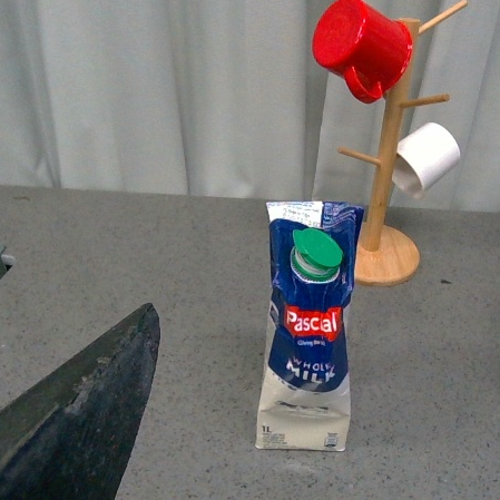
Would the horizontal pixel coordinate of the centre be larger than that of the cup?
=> no
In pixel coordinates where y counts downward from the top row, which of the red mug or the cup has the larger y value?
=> the cup
